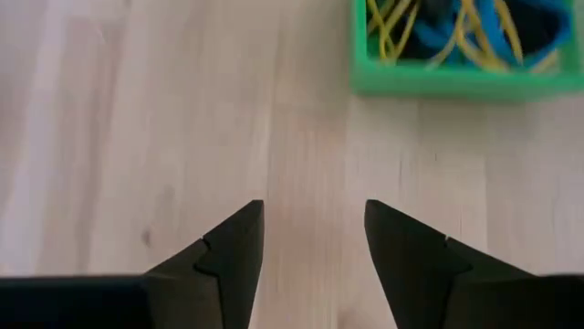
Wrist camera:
Prompt: Which of the surface at (252, 215) and the surface at (487, 116) is the camera farther from?
Response: The surface at (487, 116) is the farther one.

Prompt: Which of the surface at (52, 205) and the surface at (211, 244) is the camera farther from?
Response: The surface at (52, 205) is the farther one.

Prompt: From the camera, how far is the surface at (21, 268)?
Response: 6.2 inches, roughly.

